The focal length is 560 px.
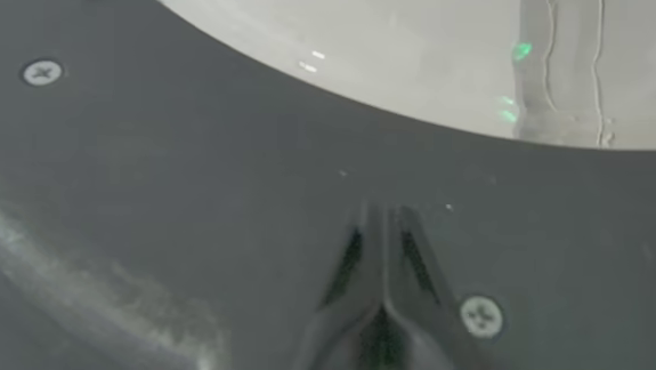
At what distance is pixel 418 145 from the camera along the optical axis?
5.17 inches

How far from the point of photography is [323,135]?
0.131 meters

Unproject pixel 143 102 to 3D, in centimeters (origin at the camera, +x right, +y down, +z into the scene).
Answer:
(-4.2, -1.9, 13.3)

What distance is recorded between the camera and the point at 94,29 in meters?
0.144

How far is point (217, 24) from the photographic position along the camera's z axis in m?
0.150

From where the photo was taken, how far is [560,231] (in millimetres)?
116

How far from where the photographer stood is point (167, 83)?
0.137 metres

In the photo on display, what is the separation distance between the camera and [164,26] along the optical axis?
146 millimetres

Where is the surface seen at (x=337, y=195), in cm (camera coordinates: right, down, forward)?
(0.2, 0.2, 12.0)

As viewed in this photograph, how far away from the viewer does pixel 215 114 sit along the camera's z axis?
0.133 meters

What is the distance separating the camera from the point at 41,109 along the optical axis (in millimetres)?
129

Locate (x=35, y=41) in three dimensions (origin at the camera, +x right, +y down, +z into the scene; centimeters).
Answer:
(-7.0, -3.4, 14.0)
